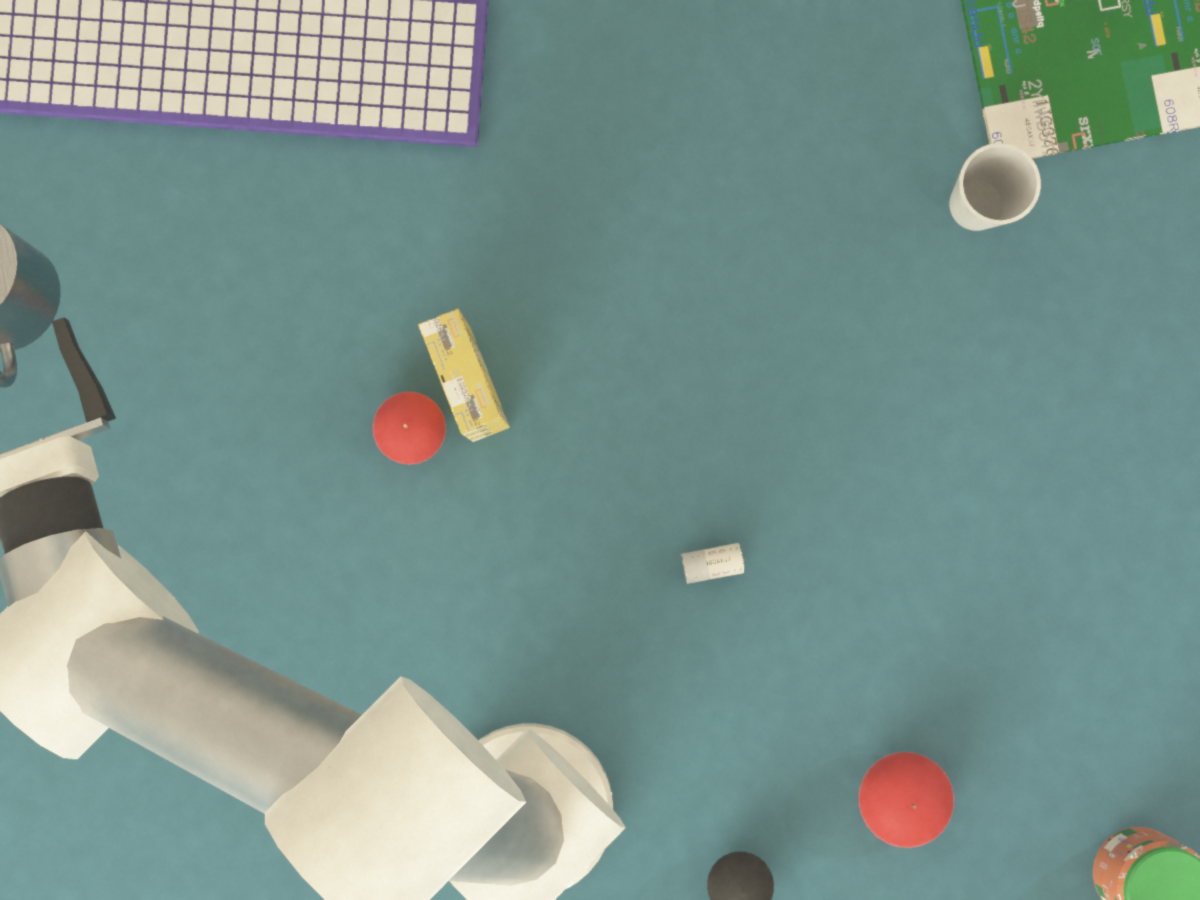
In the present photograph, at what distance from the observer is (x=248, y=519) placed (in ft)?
5.89

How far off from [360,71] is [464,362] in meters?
0.32

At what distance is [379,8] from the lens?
179.4 cm

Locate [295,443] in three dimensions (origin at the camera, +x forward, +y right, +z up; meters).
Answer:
(1.797, -0.263, 0.006)

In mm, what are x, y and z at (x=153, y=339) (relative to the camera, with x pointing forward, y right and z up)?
(1800, -386, 96)

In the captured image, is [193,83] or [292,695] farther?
[193,83]

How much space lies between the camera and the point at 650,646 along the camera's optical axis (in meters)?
1.79

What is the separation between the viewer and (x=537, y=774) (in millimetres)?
1594

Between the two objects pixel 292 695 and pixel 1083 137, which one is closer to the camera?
pixel 292 695

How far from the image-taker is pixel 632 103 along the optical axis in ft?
5.93

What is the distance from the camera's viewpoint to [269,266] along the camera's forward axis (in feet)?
5.91

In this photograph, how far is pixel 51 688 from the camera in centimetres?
140.3

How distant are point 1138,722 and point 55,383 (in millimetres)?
978

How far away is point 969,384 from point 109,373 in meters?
0.74

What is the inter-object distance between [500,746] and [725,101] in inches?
23.15

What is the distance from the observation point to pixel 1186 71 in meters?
1.80

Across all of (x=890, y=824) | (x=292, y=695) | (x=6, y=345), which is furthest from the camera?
(x=890, y=824)
